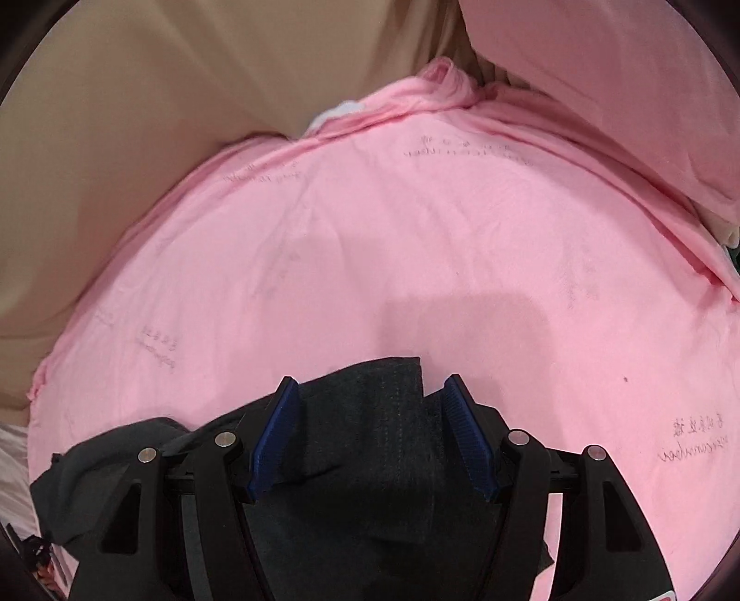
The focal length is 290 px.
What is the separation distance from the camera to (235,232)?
0.239 m

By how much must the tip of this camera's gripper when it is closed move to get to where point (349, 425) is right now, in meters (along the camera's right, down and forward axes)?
(-0.011, 0.014, -0.009)

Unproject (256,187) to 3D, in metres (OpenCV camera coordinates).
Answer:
(-0.120, -0.129, 0.263)

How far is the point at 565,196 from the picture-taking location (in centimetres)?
15.2

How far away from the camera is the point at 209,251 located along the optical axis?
24.0 cm

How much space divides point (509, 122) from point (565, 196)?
0.112m

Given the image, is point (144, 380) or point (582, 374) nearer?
point (582, 374)

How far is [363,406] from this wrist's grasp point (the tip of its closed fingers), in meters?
0.010

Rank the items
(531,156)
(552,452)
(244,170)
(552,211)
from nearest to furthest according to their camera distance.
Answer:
(552,452)
(552,211)
(531,156)
(244,170)

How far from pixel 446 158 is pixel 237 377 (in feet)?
0.707

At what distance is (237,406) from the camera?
15.4 centimetres

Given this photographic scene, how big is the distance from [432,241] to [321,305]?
77 millimetres

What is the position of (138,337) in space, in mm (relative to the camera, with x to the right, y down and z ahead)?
(-251, 29, 231)

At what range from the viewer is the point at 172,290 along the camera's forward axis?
0.780 feet

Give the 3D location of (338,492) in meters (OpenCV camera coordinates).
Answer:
(-0.014, 0.080, 0.107)

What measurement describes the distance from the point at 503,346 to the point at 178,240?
0.339m

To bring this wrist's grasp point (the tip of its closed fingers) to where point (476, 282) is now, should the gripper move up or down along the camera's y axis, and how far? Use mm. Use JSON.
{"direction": "up", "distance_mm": 51}

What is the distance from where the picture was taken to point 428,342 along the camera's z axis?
13.8 cm

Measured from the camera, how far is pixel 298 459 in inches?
4.69

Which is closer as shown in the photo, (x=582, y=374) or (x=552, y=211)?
(x=582, y=374)

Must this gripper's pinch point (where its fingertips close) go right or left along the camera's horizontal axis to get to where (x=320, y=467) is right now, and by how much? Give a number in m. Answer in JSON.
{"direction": "left", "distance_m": 0.024}

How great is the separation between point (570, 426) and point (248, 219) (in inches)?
11.21

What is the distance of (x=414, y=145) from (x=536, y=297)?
6.50 inches

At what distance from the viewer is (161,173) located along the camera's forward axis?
0.835 feet

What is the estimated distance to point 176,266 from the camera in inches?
9.93

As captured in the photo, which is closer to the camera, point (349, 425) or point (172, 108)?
point (349, 425)

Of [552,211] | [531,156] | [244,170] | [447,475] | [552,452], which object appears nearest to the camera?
[552,452]
